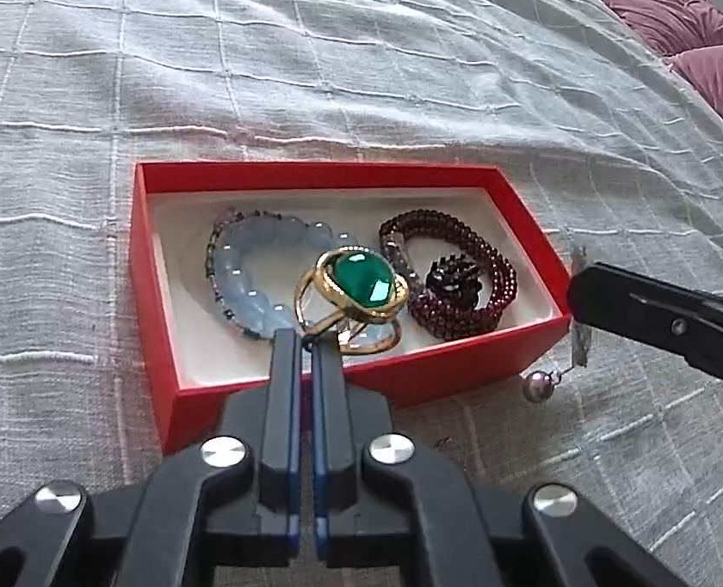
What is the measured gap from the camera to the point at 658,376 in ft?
0.986

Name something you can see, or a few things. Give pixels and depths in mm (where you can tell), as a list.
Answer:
- dark red bead bracelet (478, 267)
- pale blue bead bracelet (241, 267)
- green stone (357, 284): 135 mm

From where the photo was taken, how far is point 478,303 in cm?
22.5

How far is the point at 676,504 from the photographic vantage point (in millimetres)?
245

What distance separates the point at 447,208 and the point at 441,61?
246mm

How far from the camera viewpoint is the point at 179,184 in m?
0.187

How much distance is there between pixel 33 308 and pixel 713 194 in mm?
655

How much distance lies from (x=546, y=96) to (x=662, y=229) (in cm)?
17.8

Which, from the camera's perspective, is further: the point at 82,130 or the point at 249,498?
the point at 82,130

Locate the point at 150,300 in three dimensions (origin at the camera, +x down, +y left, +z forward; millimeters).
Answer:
(3, 68, 162)

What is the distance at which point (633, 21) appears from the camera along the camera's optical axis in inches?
37.00

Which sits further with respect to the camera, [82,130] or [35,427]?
[82,130]

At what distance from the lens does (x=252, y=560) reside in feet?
0.236

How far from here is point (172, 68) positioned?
29.6cm

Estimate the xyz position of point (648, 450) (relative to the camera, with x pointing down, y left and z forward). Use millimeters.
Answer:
(94, -164, 262)

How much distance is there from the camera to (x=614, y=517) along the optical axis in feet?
0.744

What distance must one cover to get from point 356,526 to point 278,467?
16 millimetres

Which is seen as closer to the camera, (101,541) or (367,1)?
(101,541)
